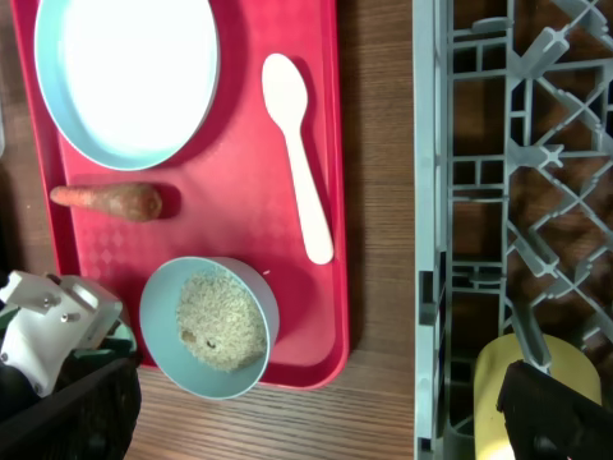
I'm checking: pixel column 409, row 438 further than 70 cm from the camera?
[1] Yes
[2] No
2
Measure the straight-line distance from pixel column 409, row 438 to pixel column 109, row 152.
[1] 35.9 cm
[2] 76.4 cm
1
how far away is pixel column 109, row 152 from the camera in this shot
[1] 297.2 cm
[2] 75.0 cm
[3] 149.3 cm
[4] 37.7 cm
4
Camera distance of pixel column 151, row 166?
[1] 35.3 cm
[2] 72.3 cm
1
